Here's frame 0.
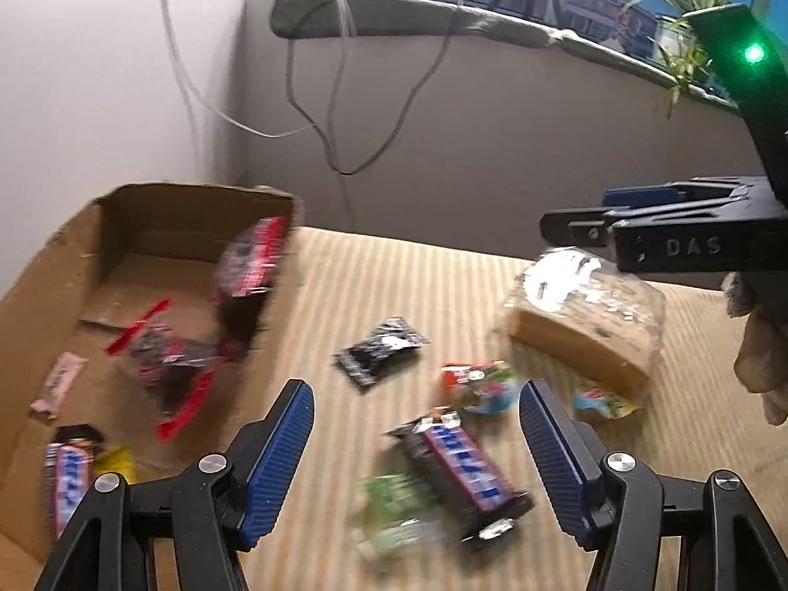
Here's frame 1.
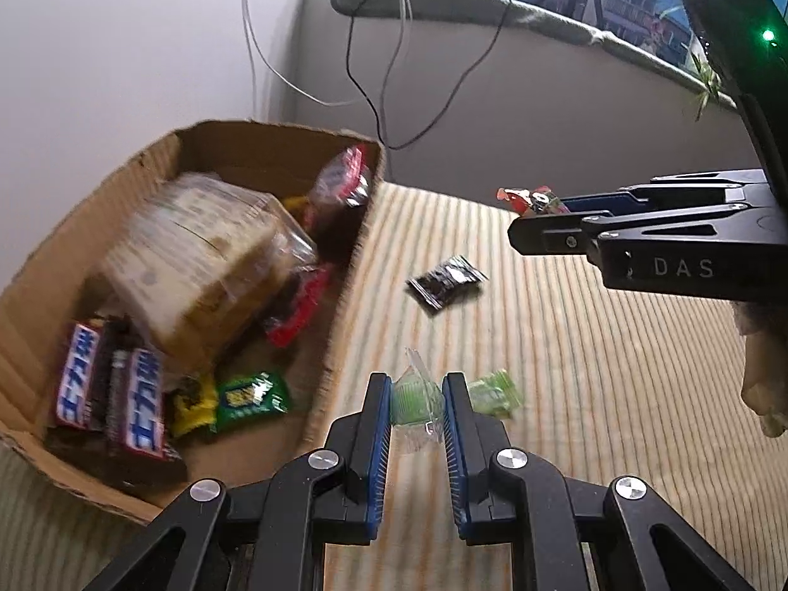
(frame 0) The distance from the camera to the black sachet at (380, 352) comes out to 0.223 m.
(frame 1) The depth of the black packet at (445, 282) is 0.248 m.
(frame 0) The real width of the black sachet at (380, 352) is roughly 0.027 m.
